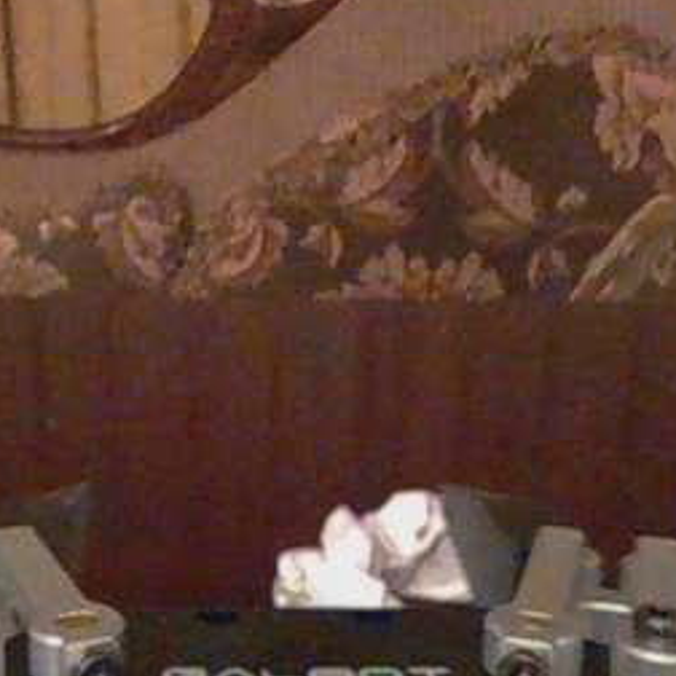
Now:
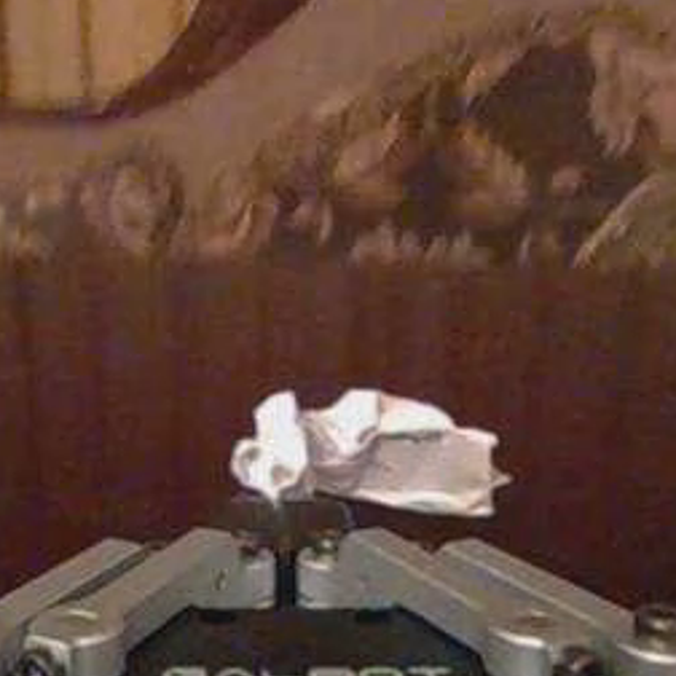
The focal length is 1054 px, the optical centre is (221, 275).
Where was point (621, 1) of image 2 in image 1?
[623, 21]
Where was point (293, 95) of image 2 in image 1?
[301, 118]
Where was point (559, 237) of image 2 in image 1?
[566, 257]
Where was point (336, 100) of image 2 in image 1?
[344, 123]
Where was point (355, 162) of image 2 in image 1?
[363, 185]
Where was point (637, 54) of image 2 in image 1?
[640, 74]
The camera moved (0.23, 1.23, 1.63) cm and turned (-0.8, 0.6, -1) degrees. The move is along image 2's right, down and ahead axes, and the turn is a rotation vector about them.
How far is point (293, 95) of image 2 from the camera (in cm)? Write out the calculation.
Match in image 1: (301, 118)
Lens distortion: small
Without the rotation = (301, 118) rotated by (0.8, -0.6, 1) degrees = (293, 104)
Disparity in y = 104 − 95 = 9 px, too small to triangulate
Depth ≈ 155.4 cm
